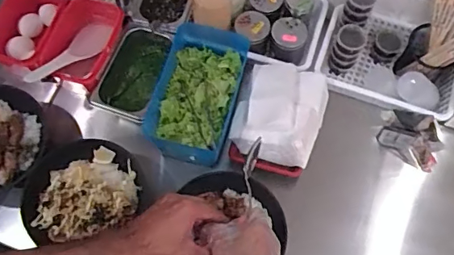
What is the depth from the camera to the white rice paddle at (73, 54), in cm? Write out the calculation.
Edges: (34, 82), (105, 24)
Real size across the view ≈ 15.7 cm
Size in the image = √((105 − 34)² + (82 − 24)²) = 92 px
Focal length ≈ 480 px
Distance = focal length × real size ÷ size in the image = 480 × 15.7 ÷ 92 = 81.9 cm
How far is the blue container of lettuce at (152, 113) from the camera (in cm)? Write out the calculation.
Edges: (211, 27), (176, 159)
Real size across the view ≈ 23.3 cm
Size in the image = √((211 − 176)² + (159 − 27)²) = 137 px
Distance = focal length × real size ÷ size in the image = 480 × 23.3 ÷ 137 = 81.6 cm
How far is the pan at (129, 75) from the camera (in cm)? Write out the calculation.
Edges: (148, 28), (114, 113)
Real size across the view ≈ 16.2 cm
Size in the image = √((148 − 114)² + (113 − 28)²) = 92 px
Distance = focal length × real size ÷ size in the image = 480 × 16.2 ÷ 92 = 84.5 cm
